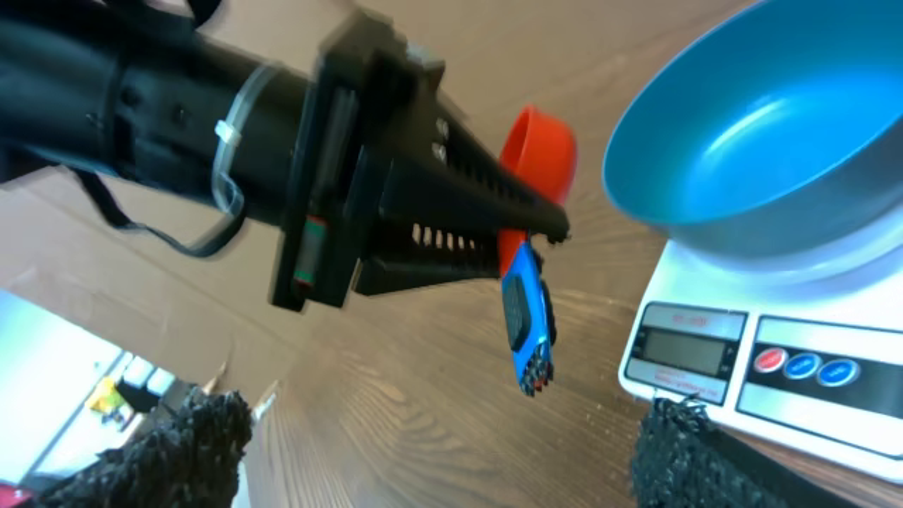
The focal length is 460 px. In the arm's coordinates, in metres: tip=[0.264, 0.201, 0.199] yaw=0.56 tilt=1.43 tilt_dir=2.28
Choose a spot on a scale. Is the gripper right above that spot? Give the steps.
Scale: pixel (766, 336)
Going straight down, the gripper lands: below the image
Gap right in the image ≈ 0.053 m
Gap up in the image ≈ 0.116 m
Image right, in the arm's axes = (cos(yaw), sin(yaw)) = (cos(0.56), sin(0.56)) = (0.847, 0.531)
Image up, in the arm's axes = (-sin(yaw), cos(yaw)) = (-0.531, 0.847)
Move = gap right × image right + gap up × image up = 0.053 × (0.847, 0.531) + 0.116 × (-0.531, 0.847) = (-0.017, 0.126) m
New position = tip + move = (0.264, 0.201) + (-0.017, 0.126) = (0.247, 0.327) m
Length of the move = √((-0.017)² + 0.126²) = 0.127 m
Lined up (within 0.02 m)? 0.127 ≥ 0.02, so no
